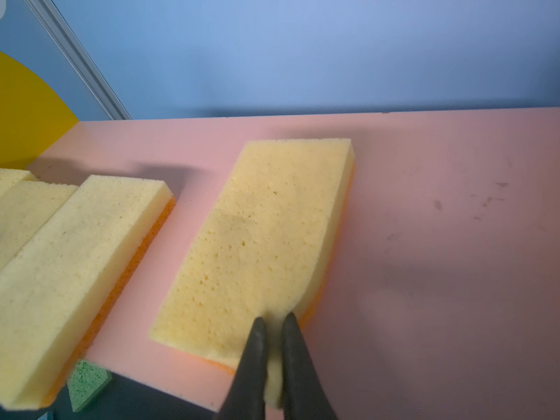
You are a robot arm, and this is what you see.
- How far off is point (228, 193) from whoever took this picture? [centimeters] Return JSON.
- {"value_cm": 14.1}
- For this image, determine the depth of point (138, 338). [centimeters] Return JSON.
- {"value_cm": 12.2}
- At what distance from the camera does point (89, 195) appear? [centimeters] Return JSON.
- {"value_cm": 16.1}
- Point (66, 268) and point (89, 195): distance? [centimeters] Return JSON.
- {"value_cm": 5.4}
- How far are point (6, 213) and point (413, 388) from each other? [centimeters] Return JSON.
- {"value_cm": 26.6}
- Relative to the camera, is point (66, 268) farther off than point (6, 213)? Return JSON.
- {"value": false}
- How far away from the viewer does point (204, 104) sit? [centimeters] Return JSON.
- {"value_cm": 45.3}
